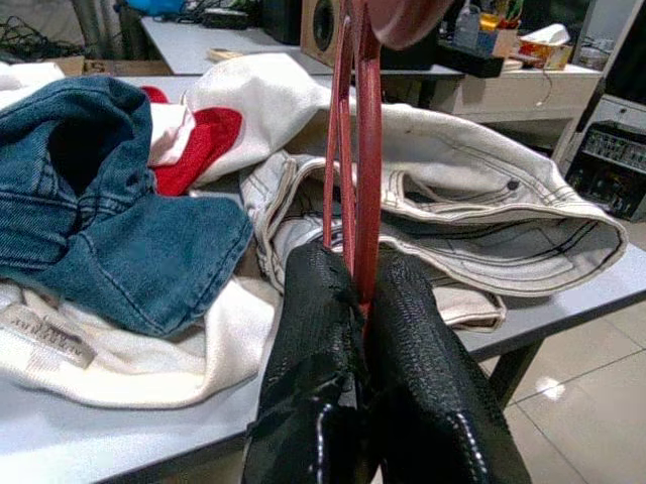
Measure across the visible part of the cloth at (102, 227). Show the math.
Actual size ≈ 11.4 cm
Opposite edges: (72, 300), (150, 116)
Size in pixels = sqrt((150 - 72)^2 + (300 - 116)^2) = 200 px
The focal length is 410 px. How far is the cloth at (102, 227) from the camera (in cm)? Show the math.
Depth = focal length * actual size / size in pixels = 410 * 11.4 / 200 = 23.4 cm
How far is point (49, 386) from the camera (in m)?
0.186
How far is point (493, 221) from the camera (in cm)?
27.0
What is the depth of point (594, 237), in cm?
26.8
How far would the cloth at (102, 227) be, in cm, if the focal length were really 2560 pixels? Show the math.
Depth = focal length * actual size / size in pixels = 2560 * 11.4 / 200 = 145.9 cm
